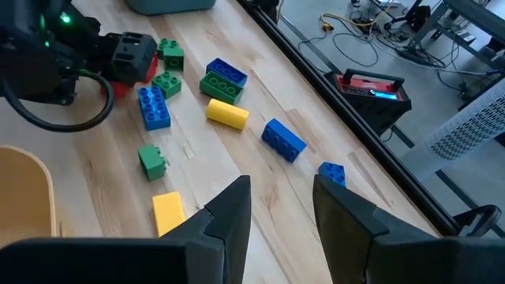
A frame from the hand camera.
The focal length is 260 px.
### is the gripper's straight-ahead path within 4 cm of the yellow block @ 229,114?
No.

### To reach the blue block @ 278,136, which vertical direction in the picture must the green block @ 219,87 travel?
down

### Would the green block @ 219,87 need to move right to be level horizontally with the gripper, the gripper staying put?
Yes.

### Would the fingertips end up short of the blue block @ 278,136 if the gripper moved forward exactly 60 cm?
No.

